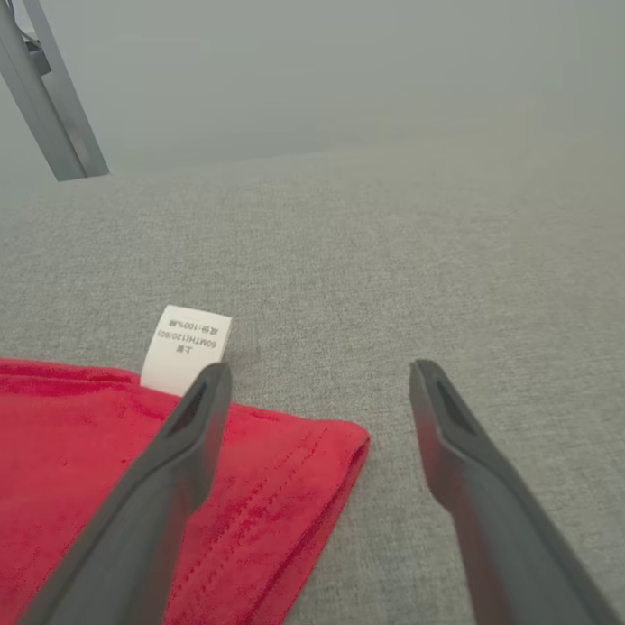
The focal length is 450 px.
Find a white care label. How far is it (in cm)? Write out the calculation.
Location: (189, 342)
Edges: (173, 393), (196, 310)
Size in pixels = √((196 - 173)² + (393 - 310)²) = 86 px
Real size ≈ 3.0 cm
Distance = focal length × real size / size in pixels = 450 × 3.0 / 86 = 15.7 cm
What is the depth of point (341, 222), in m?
0.250
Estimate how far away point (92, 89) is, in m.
0.539
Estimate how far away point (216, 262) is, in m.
0.226
